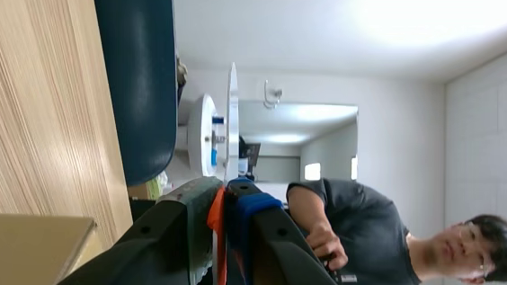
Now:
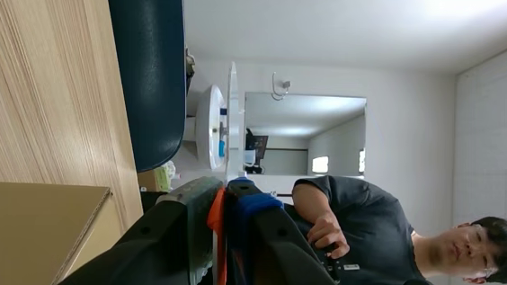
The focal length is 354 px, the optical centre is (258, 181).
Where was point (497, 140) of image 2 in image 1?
[487, 147]
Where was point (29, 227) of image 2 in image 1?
[4, 265]
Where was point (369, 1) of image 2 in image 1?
[359, 11]
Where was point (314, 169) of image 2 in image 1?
[306, 176]
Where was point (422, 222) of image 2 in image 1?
[416, 227]
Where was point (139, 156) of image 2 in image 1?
[129, 170]
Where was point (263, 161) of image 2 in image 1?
[256, 169]
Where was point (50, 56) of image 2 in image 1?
[35, 72]
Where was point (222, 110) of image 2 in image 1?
[214, 118]
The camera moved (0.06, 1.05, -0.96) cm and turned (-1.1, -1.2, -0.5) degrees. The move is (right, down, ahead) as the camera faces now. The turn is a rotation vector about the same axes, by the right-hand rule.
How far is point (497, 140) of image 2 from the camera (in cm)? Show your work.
Same point in image 1: (487, 147)
Lens distortion: small
With the camera's turn undone = (487, 147) rotated by (1.1, 1.2, 0.5) degrees = (498, 142)
Shift in y = 142 − 140 = 2 px, too small to triangulate
Depth ≈ 216.1 cm
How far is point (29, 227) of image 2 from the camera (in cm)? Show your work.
Same point in image 1: (4, 265)
Lens distortion: small
With the camera's turn undone = (4, 265) rotated by (1.1, 1.2, 0.5) degrees = (15, 255)
Shift in y = 255 − 227 = 28 px
Pixels from centre = 255 − 181 = 74 px
Depth = (focal length × move down − pixels from centre × move ahead) / shift = (354 × 1.05 − 74 × (-0.96)) / 28 = (371.7 − (-71.04)) / 28 = 442.74 / 28 = 15.8 cm
